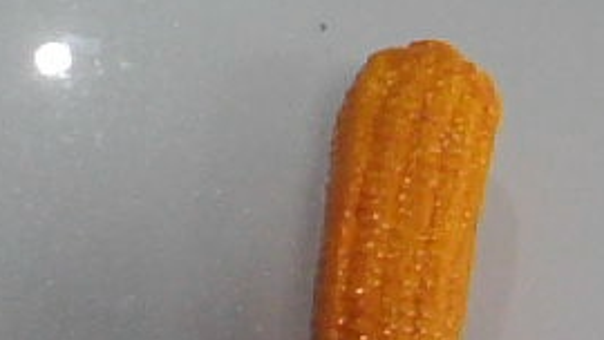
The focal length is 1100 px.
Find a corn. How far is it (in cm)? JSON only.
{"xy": [421, 108], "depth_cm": 30.8}
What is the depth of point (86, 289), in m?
0.333
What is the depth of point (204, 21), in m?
0.370
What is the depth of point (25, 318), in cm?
33.0
